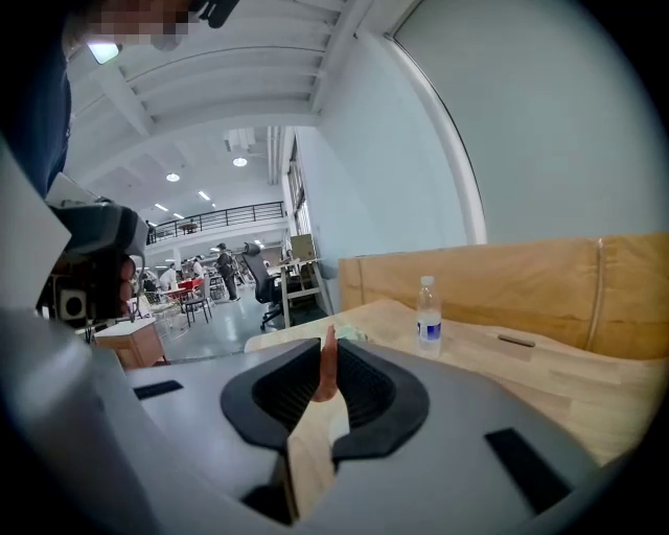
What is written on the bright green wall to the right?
The wall isn't green; it's pale blue-grey or white.
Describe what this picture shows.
A gripper with black jaws is over a light wooden table in a large white workshop, with a water bottle on the table and people and chairs in the background.
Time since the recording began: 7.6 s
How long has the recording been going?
7.6 seconds
how far away is the point at column 327, row 367 from the camera in this shot
In centimetres, please.
9.7
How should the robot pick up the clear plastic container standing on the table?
Grip it gently around the middle, keeping it upright.
